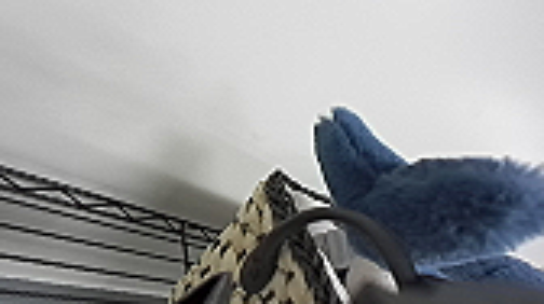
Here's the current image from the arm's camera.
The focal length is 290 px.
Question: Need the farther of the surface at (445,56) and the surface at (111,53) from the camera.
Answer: the surface at (445,56)

